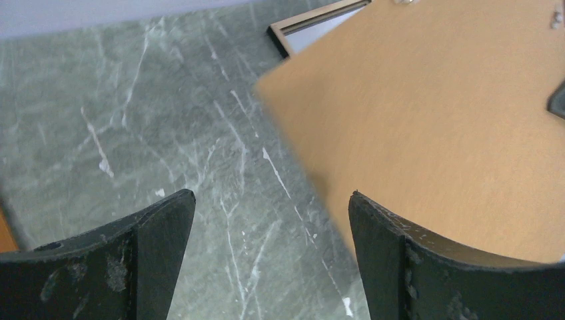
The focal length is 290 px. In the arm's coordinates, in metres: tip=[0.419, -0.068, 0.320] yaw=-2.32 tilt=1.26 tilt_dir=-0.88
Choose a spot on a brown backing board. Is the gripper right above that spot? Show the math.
Brown backing board: pixel (406, 103)
Going straight down, the gripper lands at: (194, 238)
Gap right in the picture ≈ 0.079 m
Gap up in the picture ≈ 0.062 m
Picture right, in the arm's axes = (cos(yaw), sin(yaw)) = (cos(-2.32), sin(-2.32)) = (-0.681, -0.732)
Picture up, in the arm's axes = (-sin(yaw), cos(yaw)) = (0.732, -0.681)
Move = gap right × picture right + gap up × picture up = 0.079 × (-0.681, -0.732) + 0.062 × (0.732, -0.681) = (-0.008, -0.100) m
Target = tip + move = (0.419, -0.068) + (-0.008, -0.100) = (0.411, -0.168) m
Length of the move = √((-0.008)² + (-0.100)²) = 0.100 m
Lined up (within 0.02 m)? 0.100 ≥ 0.02, so no
